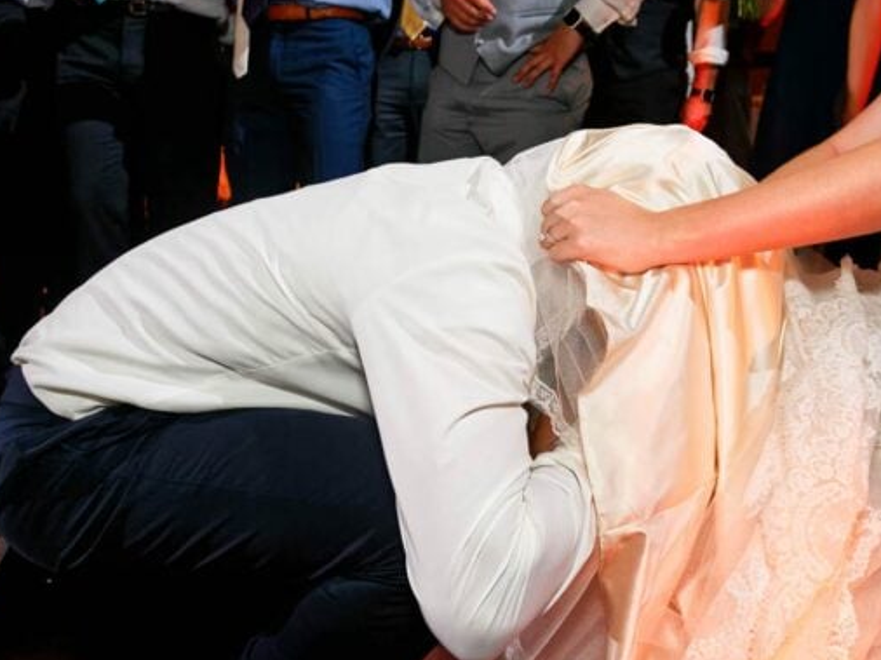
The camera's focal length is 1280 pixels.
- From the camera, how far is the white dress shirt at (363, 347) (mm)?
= 1141
